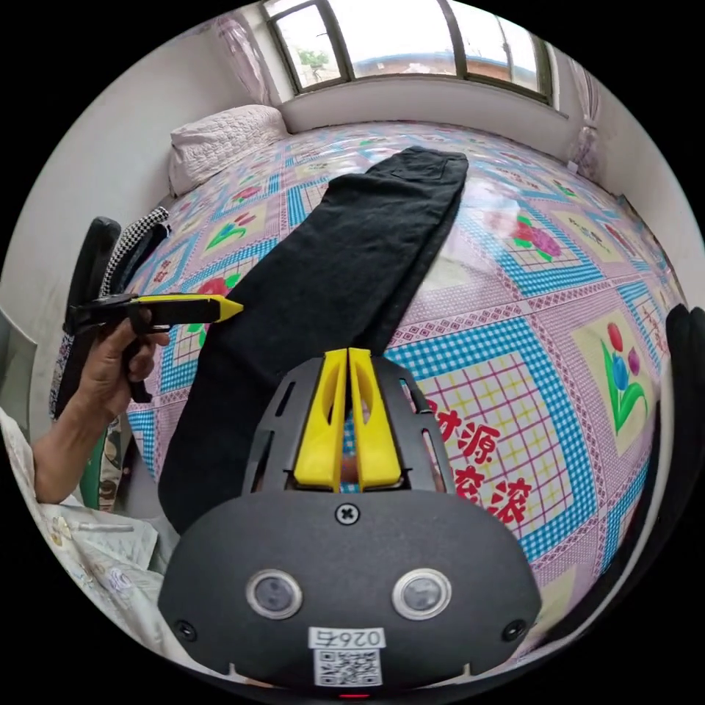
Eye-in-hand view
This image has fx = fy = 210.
1. Estimate how far from the lens the point at (232, 468) is.
Options: 5 cm | 2 cm | 19 cm | 10 cm
19 cm
2. For this photo, is the point at (416, 355) or the point at (238, 277) closer to the camera?
Options: the point at (416, 355) | the point at (238, 277)
the point at (416, 355)
3. Estimate, in the real 3D scene, the distance from the point at (416, 355) to the point at (495, 388).
Options: 9 cm | 4 cm
9 cm
4. Is the distance from the camera to the point at (474, 393) smaller than the distance from the camera to the point at (240, 337)?
Options: No | Yes
Yes
5. For this photo, is the point at (299, 321) or the point at (495, 388) closer to the camera?
Options: the point at (495, 388) | the point at (299, 321)
the point at (495, 388)
6. I need the actual distance from the point at (299, 321) to the point at (238, 277), not the on-screen one.
Options: 19 cm | 9 cm
19 cm
7. Could you tell me how far apart the point at (240, 337) and the point at (232, 468) really are?
Options: 16 cm | 8 cm
16 cm
